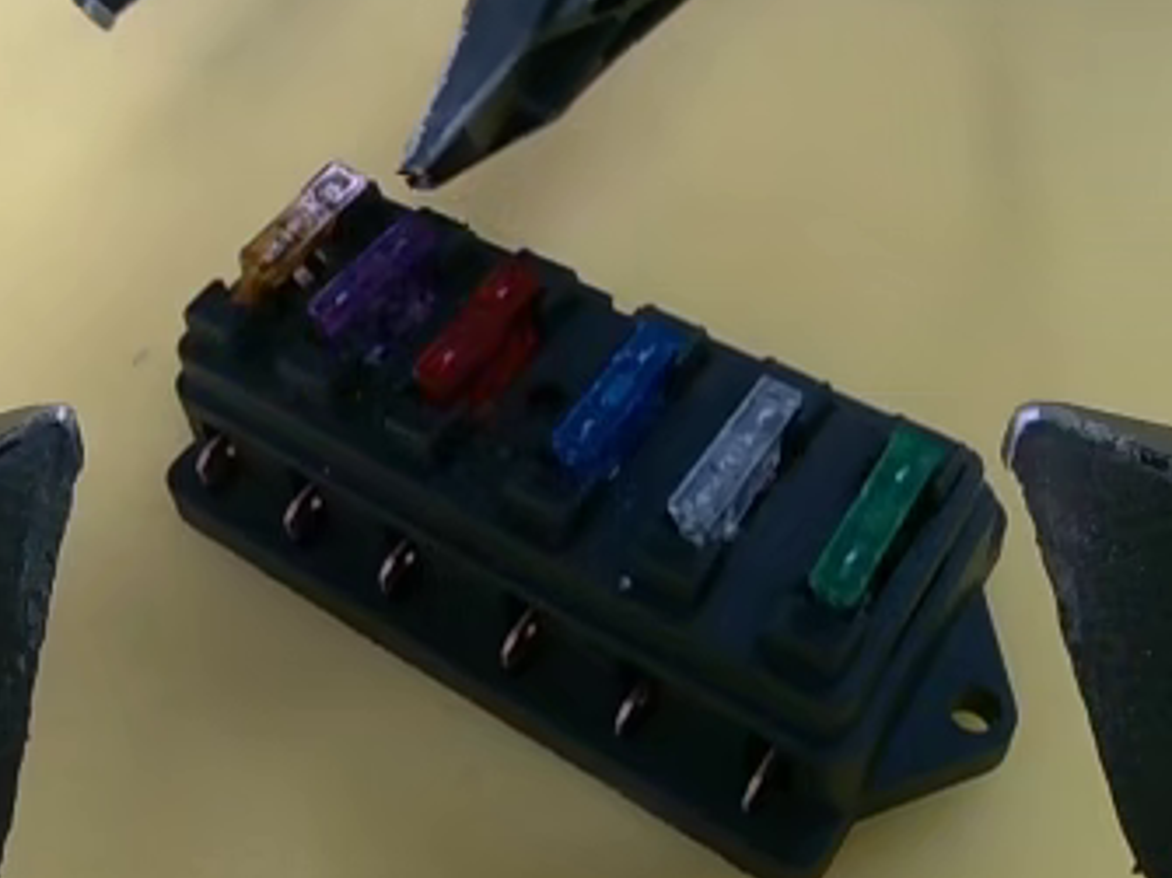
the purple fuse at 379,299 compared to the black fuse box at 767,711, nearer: black fuse box
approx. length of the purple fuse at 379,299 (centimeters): 2.0
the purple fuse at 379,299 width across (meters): 0.011
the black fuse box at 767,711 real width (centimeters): 5.2
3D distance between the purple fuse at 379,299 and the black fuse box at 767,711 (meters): 0.067
